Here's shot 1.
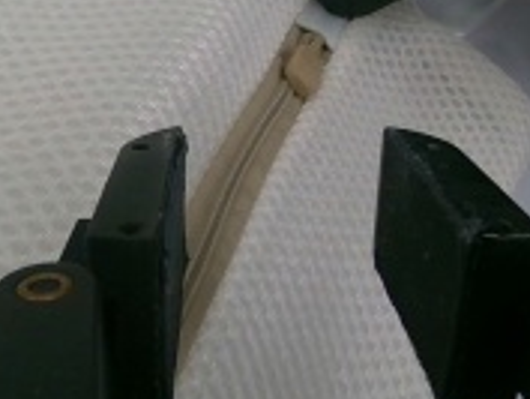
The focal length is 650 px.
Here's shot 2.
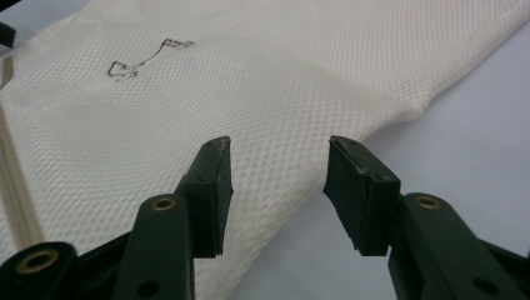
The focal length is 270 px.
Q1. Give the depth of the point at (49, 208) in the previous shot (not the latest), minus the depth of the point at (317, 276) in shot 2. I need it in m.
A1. -0.020

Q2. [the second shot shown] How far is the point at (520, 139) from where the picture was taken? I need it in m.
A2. 0.173

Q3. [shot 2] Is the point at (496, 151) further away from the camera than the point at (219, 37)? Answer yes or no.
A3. no

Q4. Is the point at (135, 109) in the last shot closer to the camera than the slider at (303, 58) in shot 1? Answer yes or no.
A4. no

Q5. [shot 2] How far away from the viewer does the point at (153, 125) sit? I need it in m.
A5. 0.202

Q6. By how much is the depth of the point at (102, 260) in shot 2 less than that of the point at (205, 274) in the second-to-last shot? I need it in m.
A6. 0.083

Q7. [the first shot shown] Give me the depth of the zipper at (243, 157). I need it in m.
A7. 0.161

